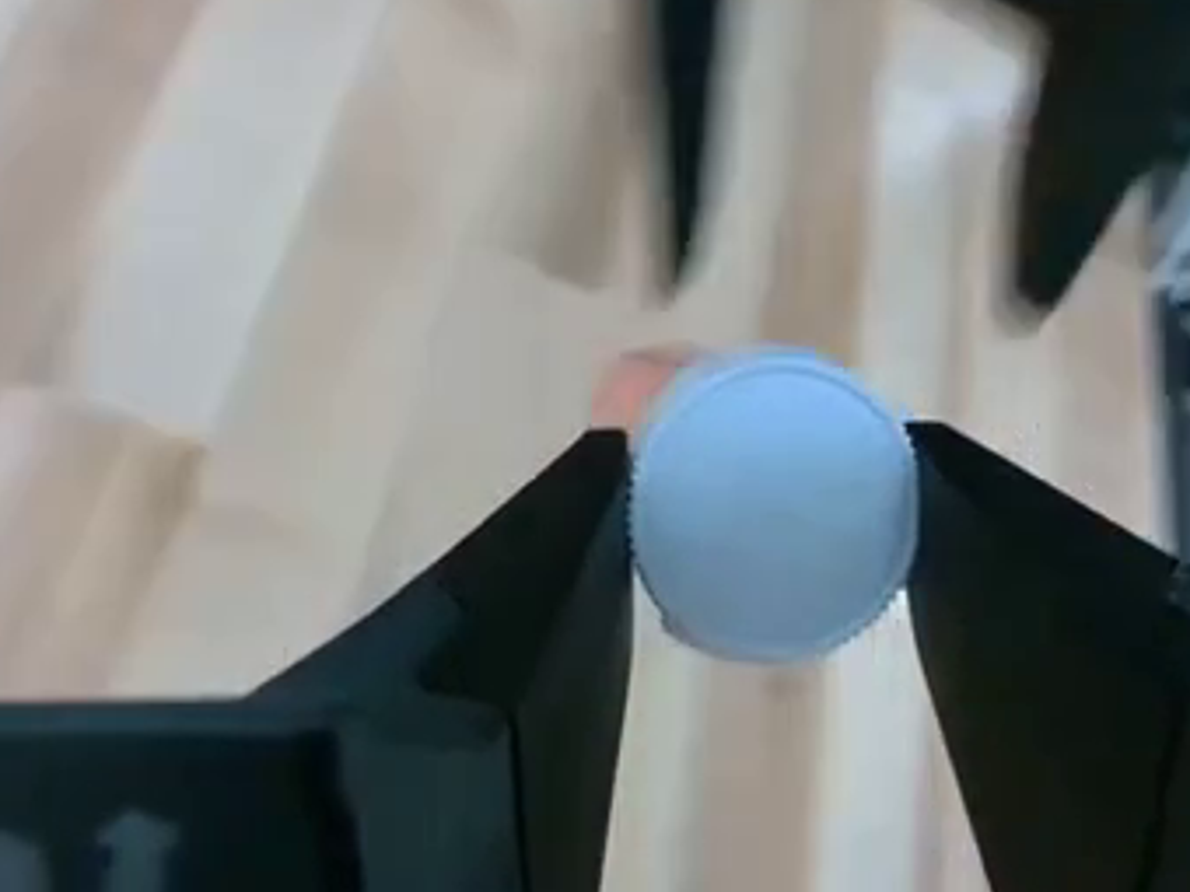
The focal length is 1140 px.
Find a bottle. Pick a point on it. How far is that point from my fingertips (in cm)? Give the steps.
Where the fingertips would meet: at (763, 479), depth ~ 11.0 cm
Bottle: at (775, 508), depth ~ 9.6 cm
Ahead = object depth - fingertip depth = 9.6 - 11.0 = -1.4 cm
Right of the fingertips ~ 0.0 cm
Down from the fingertips ~ 0.0 cm
Straight-line distance = sqrt(ahead**2 + right**2 + down**2) = sqrt((-1.4)**2 + 0.0**2 + 0.0**2) = 1.4 cm
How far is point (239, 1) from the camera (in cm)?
31.6
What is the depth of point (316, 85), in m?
0.317
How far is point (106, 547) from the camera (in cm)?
24.6
